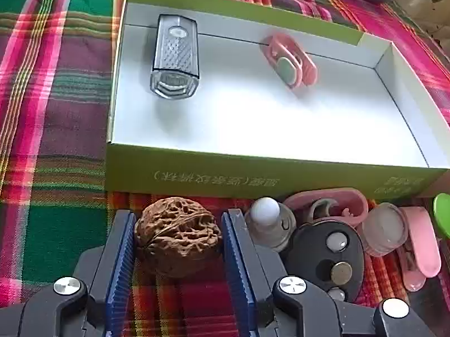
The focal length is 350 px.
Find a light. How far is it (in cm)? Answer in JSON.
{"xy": [173, 55], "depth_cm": 19.7}
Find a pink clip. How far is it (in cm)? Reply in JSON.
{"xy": [288, 59], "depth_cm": 23.4}
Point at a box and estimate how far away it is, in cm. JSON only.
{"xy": [268, 183], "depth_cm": 15.7}
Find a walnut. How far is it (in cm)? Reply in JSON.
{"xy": [177, 237], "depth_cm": 10.5}
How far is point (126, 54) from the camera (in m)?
0.226
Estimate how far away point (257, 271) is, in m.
0.083
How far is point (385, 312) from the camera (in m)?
0.062
